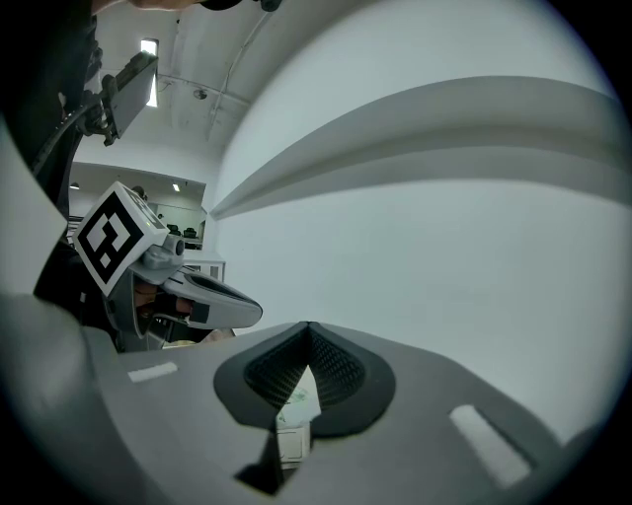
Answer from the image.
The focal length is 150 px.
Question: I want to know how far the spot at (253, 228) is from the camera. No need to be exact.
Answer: 1147 mm

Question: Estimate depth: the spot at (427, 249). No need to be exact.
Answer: 308 mm

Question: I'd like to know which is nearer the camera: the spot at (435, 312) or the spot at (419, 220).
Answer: The spot at (435, 312)

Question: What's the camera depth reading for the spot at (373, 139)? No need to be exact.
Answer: 424 mm

